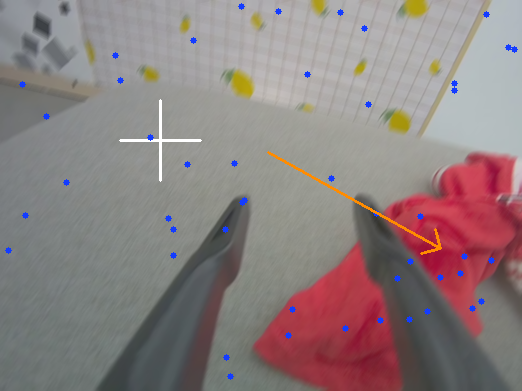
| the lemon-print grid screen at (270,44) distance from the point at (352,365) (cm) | 90.5 |
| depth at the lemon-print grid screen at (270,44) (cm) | 83.6 |
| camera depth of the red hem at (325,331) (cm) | 15.0 |
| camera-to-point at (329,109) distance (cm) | 91.9 |
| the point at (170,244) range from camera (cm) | 21.0 |
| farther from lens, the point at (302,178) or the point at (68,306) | point at (302,178) |
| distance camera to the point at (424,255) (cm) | 15.8 |
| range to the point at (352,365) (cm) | 15.2 |
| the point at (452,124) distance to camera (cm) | 100.2 |
